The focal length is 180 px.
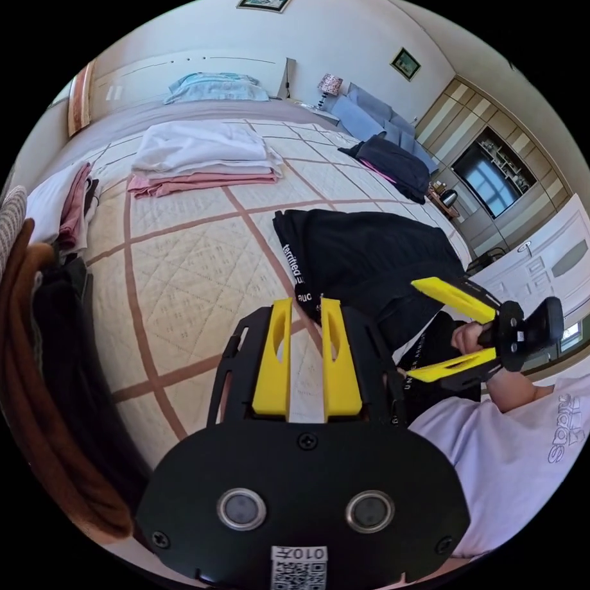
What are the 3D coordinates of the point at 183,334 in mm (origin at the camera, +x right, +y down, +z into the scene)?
(-111, 38, 157)

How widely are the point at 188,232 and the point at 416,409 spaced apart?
502 mm

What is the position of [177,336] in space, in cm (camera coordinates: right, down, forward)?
(-11.7, 4.0, 15.4)

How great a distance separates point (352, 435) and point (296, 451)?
0.018 metres

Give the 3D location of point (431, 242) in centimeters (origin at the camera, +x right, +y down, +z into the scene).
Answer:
(36.8, -14.6, 39.3)

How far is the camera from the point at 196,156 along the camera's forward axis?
0.214 m

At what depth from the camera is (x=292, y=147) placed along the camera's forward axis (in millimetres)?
446

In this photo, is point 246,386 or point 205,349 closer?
point 246,386

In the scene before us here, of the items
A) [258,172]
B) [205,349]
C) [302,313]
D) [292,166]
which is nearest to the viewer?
[205,349]

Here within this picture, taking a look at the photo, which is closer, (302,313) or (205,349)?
(205,349)

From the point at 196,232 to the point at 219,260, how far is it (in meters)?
0.060

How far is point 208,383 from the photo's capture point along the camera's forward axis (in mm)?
145

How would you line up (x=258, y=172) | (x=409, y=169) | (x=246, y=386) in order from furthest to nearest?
(x=409, y=169)
(x=258, y=172)
(x=246, y=386)

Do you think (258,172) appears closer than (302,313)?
No

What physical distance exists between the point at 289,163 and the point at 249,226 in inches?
10.62

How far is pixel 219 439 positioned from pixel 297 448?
2.6cm

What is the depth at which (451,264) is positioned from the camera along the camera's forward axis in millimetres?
402

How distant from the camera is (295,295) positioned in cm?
21.5

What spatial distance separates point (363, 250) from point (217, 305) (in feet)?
0.799

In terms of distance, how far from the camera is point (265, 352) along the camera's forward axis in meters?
0.082

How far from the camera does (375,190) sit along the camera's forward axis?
1.533 feet

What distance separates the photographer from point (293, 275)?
0.744ft

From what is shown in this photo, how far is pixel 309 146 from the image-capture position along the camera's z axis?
0.496 m
